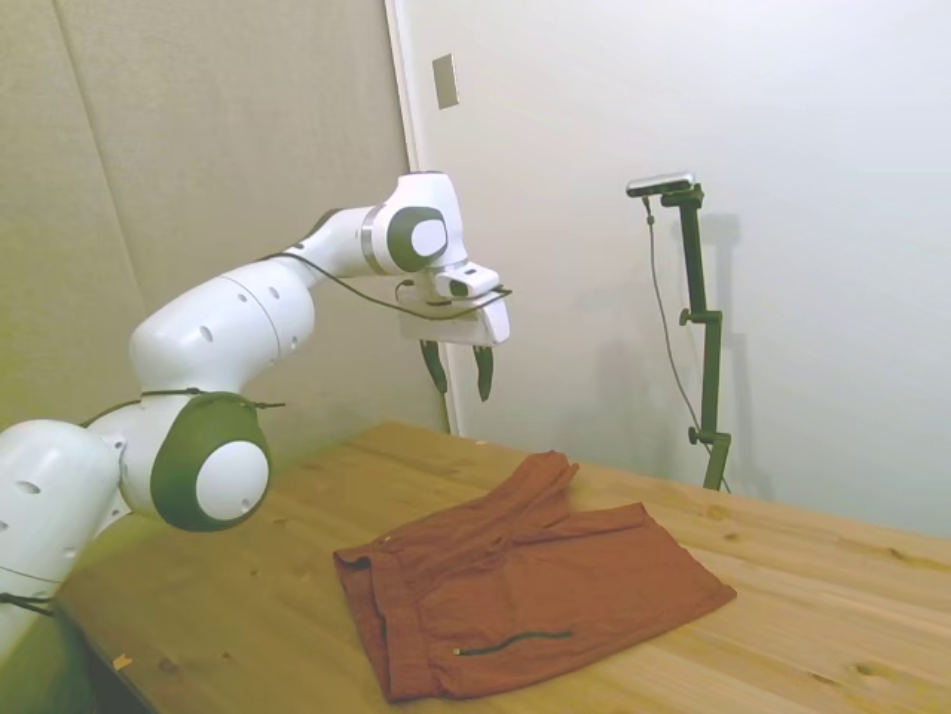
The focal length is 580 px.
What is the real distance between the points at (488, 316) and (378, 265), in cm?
17.0
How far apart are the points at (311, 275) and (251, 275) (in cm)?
18.6
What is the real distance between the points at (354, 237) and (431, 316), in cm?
19.0
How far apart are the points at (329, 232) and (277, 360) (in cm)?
25.2
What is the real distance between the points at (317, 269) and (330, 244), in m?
0.042
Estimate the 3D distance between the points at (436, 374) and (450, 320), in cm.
11.8
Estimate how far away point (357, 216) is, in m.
0.775
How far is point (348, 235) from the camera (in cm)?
77.4
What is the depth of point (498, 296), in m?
0.845
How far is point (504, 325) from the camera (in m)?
0.848
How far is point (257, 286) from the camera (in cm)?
57.4
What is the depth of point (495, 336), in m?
0.839
